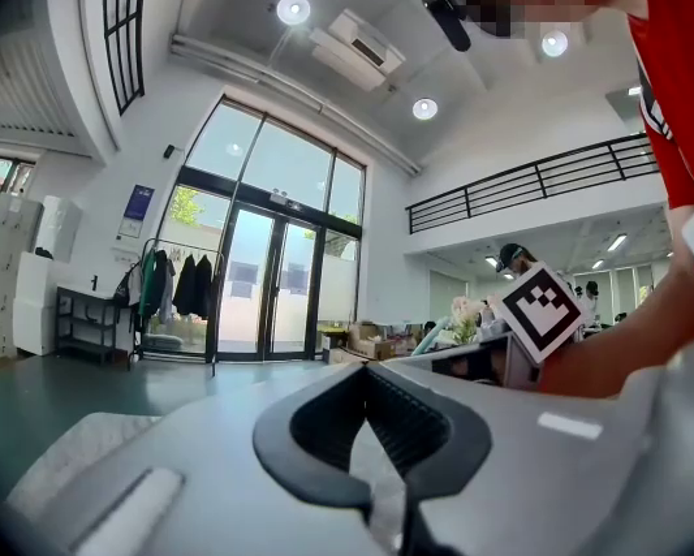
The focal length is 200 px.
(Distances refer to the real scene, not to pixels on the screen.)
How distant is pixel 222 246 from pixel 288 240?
1.086 m

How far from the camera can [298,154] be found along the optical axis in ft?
11.521

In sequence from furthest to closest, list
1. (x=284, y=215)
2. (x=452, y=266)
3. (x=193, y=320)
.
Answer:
(x=452, y=266)
(x=284, y=215)
(x=193, y=320)

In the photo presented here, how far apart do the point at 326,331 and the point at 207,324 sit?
189.4cm

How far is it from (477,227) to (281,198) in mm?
3709

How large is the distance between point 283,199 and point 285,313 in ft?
6.305

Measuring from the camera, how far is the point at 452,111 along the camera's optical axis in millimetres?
3542

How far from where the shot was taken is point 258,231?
3.017m

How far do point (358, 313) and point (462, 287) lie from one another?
489.2cm

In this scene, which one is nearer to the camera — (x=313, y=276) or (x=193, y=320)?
(x=193, y=320)

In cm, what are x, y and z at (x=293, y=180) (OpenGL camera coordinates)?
(-103.0, 182.3, -342.5)

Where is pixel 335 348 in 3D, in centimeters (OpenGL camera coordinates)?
(-21.4, -122.2, -333.7)

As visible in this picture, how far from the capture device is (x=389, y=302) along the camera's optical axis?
4.244 metres

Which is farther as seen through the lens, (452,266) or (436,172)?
(452,266)

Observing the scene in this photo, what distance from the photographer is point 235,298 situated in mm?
2753

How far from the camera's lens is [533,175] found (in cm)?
241.9

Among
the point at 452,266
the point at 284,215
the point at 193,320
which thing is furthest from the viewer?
the point at 452,266

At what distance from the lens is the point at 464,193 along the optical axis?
3.589m

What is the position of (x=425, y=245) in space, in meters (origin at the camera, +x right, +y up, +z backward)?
(1.798, 0.752, -4.271)

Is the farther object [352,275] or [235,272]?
[352,275]

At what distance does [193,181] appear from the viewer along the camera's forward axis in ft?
7.695

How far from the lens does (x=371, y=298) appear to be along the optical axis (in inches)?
155.79

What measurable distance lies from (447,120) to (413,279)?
4.344 m
